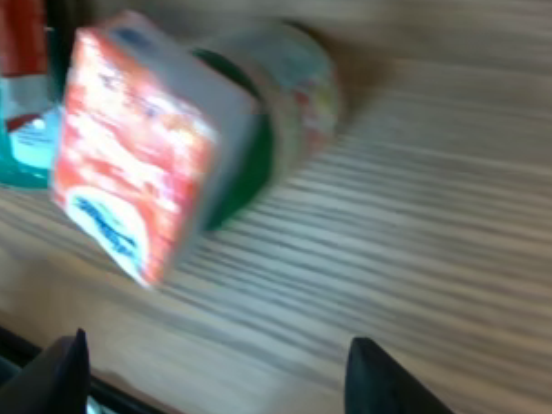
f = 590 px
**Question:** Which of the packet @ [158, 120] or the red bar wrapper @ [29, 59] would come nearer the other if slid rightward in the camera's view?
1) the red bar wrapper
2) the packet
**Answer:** 1

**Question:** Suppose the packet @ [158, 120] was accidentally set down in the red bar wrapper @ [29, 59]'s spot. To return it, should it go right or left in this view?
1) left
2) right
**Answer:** 2

